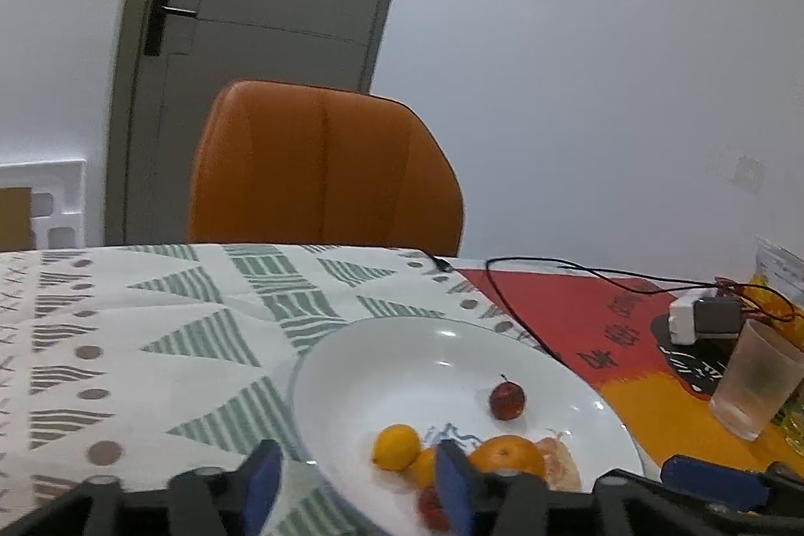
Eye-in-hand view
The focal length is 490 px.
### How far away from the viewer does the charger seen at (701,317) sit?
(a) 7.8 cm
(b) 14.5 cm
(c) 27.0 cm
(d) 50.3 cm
d

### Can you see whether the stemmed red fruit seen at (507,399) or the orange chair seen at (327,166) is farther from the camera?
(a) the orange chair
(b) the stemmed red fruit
a

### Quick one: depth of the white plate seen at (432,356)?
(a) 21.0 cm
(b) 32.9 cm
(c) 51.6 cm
b

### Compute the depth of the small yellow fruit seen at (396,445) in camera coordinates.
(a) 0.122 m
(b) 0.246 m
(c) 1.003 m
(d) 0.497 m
b

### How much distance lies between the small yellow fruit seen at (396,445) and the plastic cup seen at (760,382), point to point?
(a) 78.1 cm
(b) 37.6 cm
b

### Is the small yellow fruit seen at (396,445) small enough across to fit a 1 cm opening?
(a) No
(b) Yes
a

